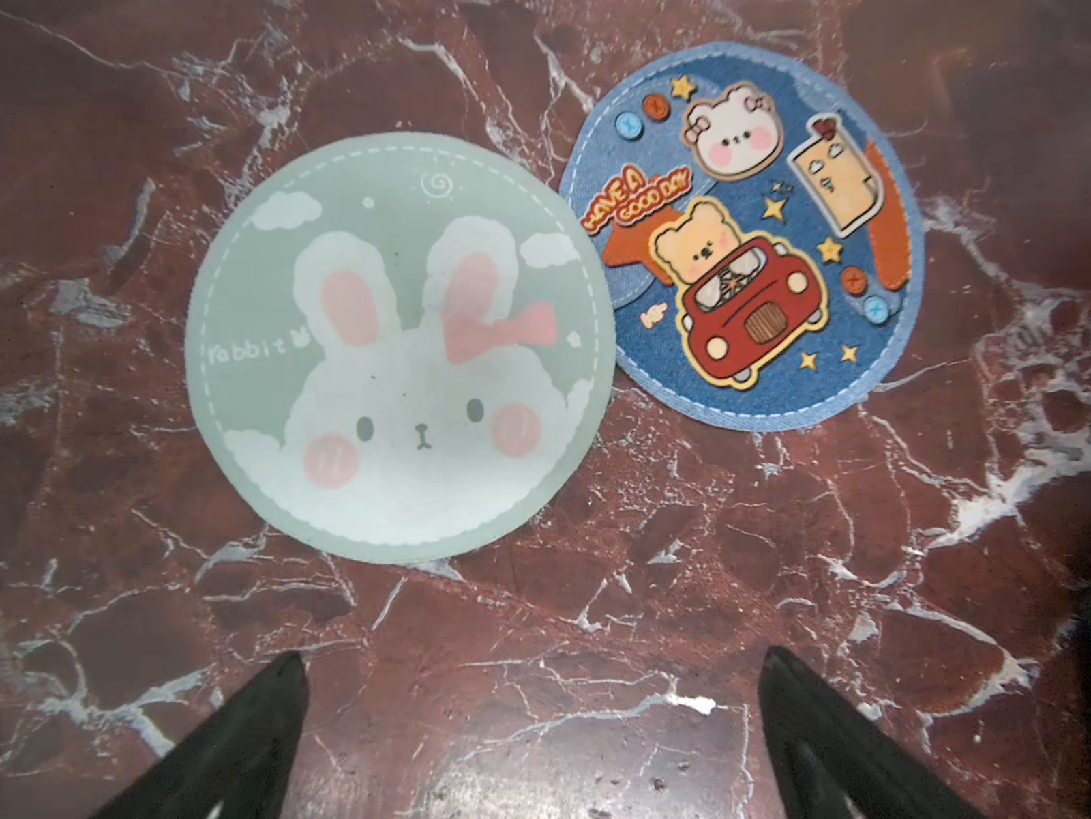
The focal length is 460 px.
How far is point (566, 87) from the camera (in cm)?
22.4
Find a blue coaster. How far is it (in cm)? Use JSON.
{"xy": [735, 185], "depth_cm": 22.3}
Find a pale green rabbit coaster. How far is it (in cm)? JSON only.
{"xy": [399, 345], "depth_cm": 19.7}
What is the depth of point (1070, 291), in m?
0.235
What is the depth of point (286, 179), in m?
0.202
